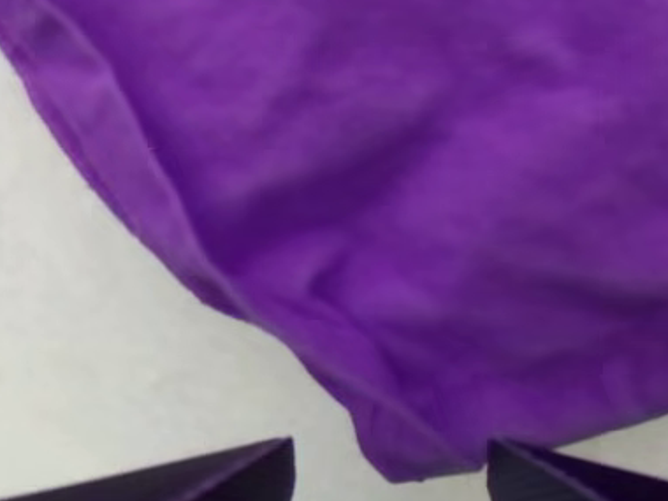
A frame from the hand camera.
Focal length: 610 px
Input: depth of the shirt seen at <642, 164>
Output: It's roughly 8.0 centimeters from the lens.
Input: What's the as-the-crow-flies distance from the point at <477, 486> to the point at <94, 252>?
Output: About 11.2 centimeters.
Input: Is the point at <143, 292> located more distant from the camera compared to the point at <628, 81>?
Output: Yes
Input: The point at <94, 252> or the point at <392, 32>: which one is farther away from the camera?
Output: It would be the point at <94, 252>.
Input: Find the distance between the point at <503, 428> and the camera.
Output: About 10.6 centimeters.
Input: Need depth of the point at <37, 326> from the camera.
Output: The depth is 15.5 centimeters.
